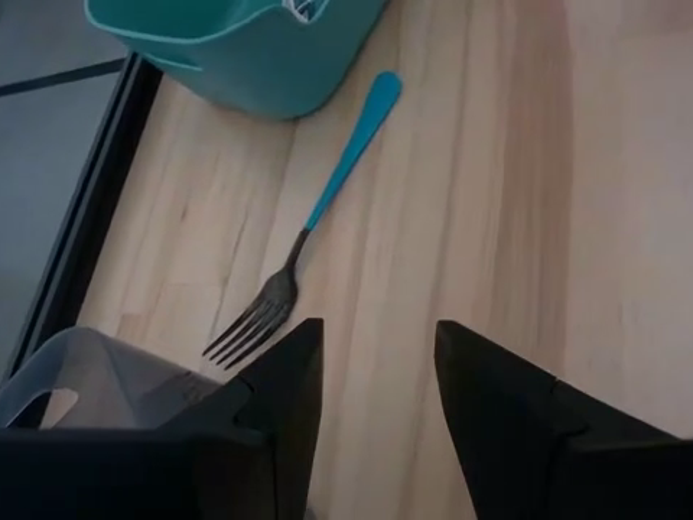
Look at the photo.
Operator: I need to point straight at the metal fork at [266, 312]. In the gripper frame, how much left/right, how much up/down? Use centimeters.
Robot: 4.9 centimeters left, 4.5 centimeters down
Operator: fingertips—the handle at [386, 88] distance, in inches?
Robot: 7.0 inches
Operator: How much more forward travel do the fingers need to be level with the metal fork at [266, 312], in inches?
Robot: 4.4 inches
